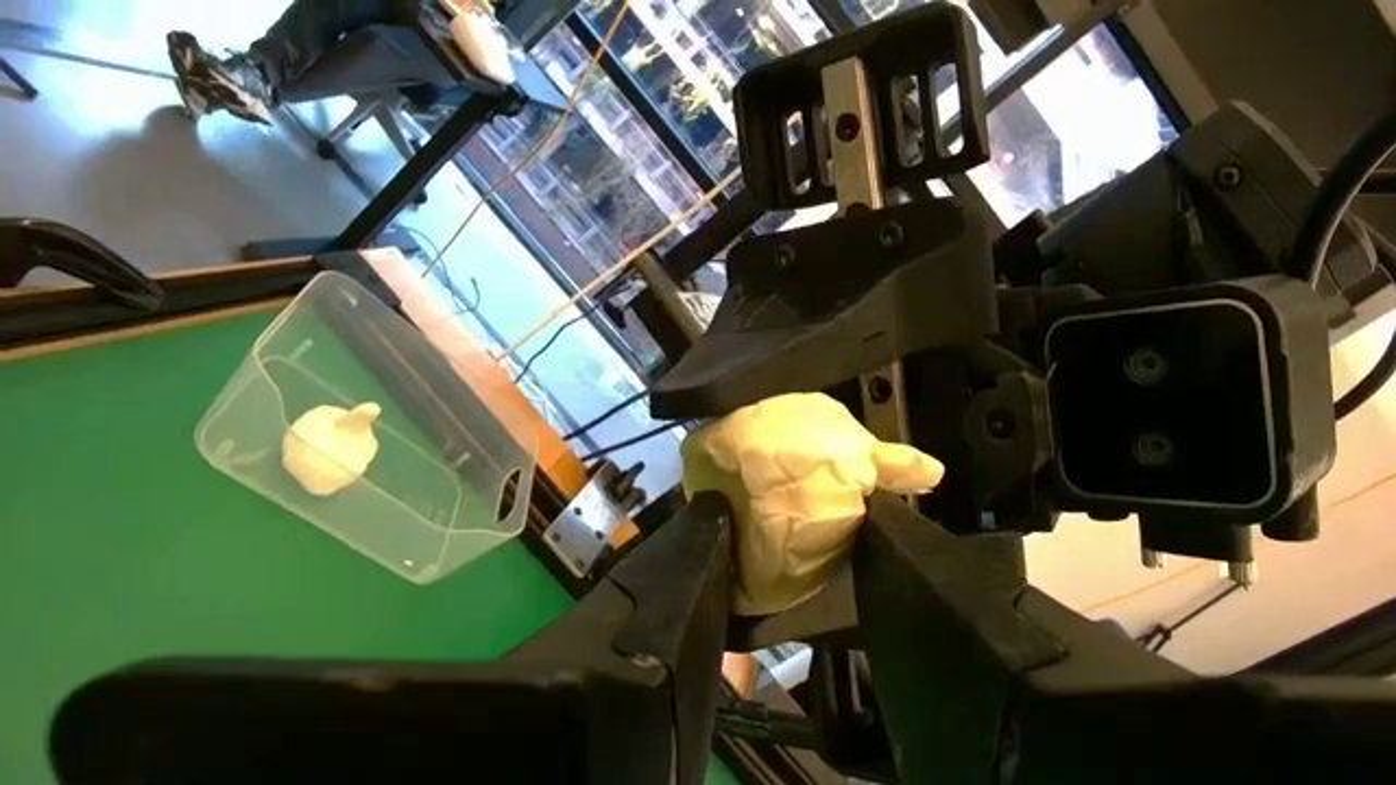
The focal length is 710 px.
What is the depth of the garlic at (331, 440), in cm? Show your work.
Physical span ≈ 5.6 cm
Endpoints: (329, 405), (336, 492)
Apparent span = √((336 − 329)² + (492 − 405)²) = 87 px
Distance from the camera = focal length × physical span ÷ apparent span = 710 × 5.6 ÷ 87 = 45.7 cm
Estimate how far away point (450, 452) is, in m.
0.570
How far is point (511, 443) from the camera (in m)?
0.559
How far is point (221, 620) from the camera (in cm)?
36.8
